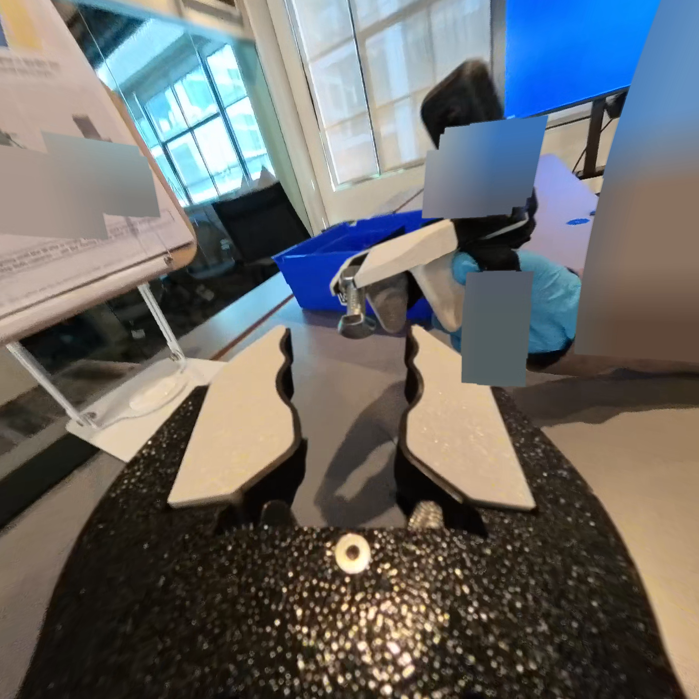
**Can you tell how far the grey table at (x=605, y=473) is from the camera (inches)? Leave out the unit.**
7.2

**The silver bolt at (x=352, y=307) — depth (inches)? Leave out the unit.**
5.8

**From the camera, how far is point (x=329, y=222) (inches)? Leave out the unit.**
175.6

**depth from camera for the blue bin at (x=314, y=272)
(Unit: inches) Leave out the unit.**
18.3

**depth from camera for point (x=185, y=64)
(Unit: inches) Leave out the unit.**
158.2

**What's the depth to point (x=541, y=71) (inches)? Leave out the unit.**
75.4

